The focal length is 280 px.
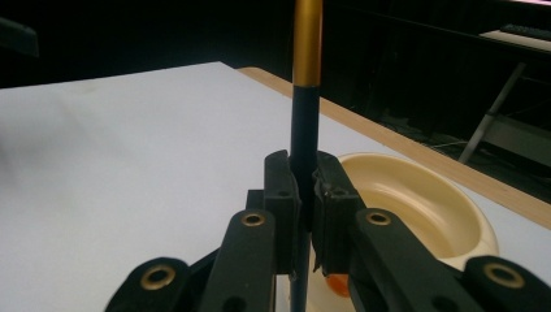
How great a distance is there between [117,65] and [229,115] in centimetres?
79.6

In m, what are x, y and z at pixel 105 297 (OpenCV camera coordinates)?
(-0.112, 0.093, 0.185)

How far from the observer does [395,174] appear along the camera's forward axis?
0.19 meters

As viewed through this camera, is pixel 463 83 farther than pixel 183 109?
Yes

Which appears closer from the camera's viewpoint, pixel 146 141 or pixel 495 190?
pixel 146 141

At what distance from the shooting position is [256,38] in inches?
55.09

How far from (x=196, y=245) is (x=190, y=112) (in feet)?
0.77

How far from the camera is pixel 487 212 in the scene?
30.7 cm

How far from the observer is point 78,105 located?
38.2cm

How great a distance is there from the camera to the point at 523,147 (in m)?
1.39

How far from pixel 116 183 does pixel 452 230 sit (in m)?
0.28

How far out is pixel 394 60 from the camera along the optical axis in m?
1.45

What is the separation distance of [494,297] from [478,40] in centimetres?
109.2

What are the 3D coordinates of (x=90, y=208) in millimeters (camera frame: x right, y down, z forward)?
(-160, 46, 243)

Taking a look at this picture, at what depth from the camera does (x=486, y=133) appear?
1450mm

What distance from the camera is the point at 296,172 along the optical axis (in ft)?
0.31

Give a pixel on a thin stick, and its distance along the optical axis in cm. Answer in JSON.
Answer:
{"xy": [306, 122], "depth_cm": 9.0}

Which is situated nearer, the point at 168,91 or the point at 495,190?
the point at 495,190
